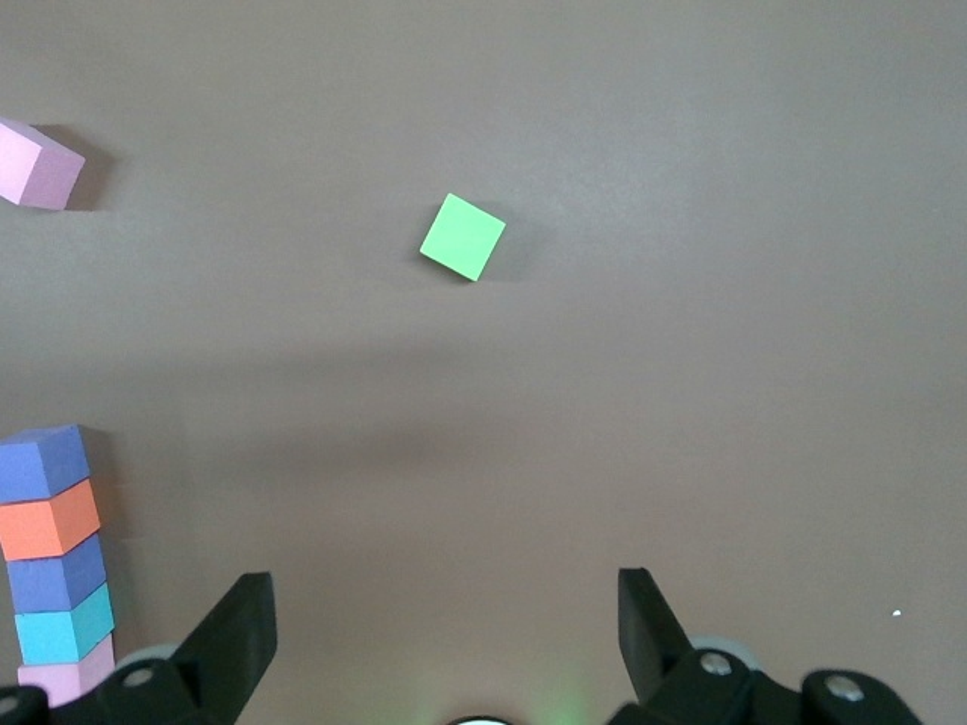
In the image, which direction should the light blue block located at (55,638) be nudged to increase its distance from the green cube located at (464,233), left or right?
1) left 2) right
1)

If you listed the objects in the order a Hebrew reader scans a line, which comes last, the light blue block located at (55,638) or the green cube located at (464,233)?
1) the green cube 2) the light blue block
2)

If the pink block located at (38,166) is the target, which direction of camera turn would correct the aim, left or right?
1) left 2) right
1)

